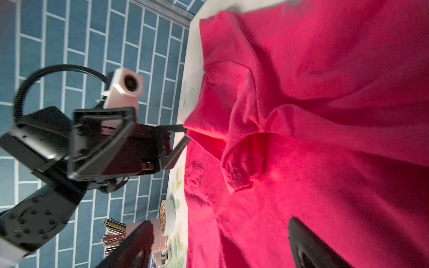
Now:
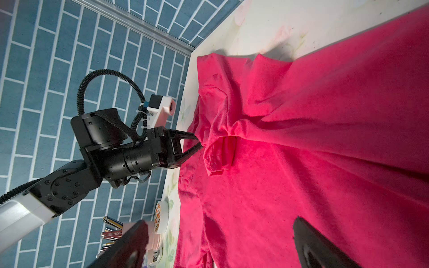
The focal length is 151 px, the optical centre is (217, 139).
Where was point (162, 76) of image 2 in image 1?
[158, 54]
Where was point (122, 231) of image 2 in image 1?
[126, 233]
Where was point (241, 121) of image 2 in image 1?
[283, 109]
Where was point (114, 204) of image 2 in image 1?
[116, 202]
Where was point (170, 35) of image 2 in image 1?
[163, 0]
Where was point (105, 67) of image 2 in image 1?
[86, 45]
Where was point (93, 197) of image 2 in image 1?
[91, 197]
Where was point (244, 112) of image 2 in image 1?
[286, 92]
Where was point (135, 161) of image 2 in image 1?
moved
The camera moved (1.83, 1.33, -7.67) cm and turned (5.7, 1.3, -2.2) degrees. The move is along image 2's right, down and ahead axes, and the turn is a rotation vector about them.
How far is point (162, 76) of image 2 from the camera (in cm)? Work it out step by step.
Same point in image 1: (158, 54)
Lens distortion: small, but non-square pixels can throw off triangulation
Depth ≈ 58.9 cm
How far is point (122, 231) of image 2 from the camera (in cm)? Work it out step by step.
Same point in image 1: (126, 233)
Lens distortion: small, but non-square pixels can throw off triangulation
Depth ≈ 47.1 cm
